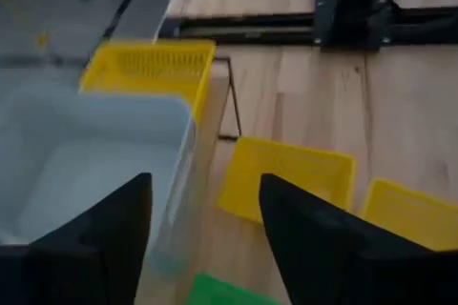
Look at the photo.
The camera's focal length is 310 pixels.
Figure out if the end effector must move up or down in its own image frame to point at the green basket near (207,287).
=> down
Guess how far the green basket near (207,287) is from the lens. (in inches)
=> 14.0
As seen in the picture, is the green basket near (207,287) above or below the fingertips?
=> below
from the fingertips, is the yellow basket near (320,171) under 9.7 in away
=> no
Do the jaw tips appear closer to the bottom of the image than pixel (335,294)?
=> no
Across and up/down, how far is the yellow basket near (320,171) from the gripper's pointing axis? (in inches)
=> 7.1 to the right, 5.4 down
